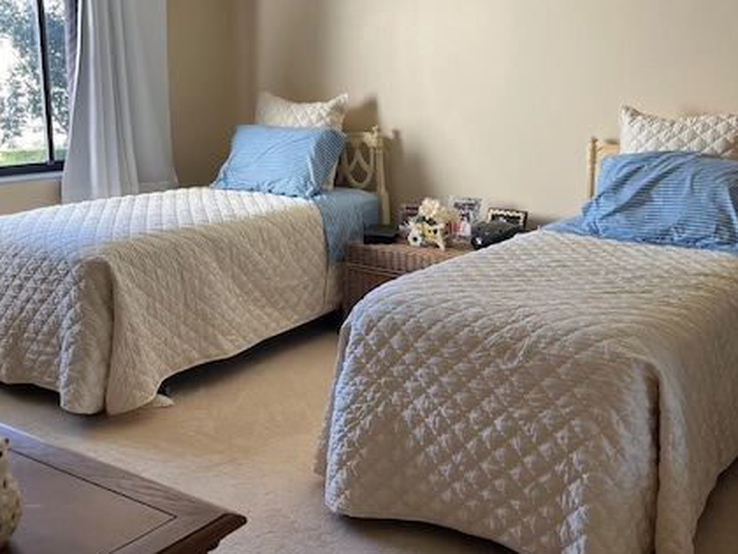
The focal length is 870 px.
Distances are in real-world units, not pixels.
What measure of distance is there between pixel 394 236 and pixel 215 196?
0.85m

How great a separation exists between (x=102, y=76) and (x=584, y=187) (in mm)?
2339

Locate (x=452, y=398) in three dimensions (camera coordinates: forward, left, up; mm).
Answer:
(2250, -216, -311)

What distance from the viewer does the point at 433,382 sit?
89.9 inches

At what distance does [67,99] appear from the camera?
170 inches

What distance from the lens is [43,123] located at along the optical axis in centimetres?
430

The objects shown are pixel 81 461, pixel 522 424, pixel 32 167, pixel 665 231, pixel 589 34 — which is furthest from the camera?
pixel 32 167

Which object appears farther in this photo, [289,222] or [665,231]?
[289,222]

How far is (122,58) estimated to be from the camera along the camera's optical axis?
428cm

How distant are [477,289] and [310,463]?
2.69 ft

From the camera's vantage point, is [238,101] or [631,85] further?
[238,101]

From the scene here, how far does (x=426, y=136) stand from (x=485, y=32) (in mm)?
600

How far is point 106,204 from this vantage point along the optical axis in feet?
12.6

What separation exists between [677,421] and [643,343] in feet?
0.67

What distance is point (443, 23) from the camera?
13.4 ft

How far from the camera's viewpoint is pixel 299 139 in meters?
4.23

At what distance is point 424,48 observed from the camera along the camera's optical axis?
4180mm

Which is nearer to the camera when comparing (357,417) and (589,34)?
(357,417)

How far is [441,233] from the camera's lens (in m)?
3.89

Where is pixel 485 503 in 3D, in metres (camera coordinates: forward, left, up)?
(2.23, -0.30, -0.58)

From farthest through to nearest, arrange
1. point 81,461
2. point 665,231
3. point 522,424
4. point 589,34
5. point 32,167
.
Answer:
point 32,167, point 589,34, point 665,231, point 522,424, point 81,461

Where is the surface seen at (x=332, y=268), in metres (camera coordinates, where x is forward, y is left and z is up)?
(4.06, 0.16, 0.04)

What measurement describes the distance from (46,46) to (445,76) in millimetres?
1913
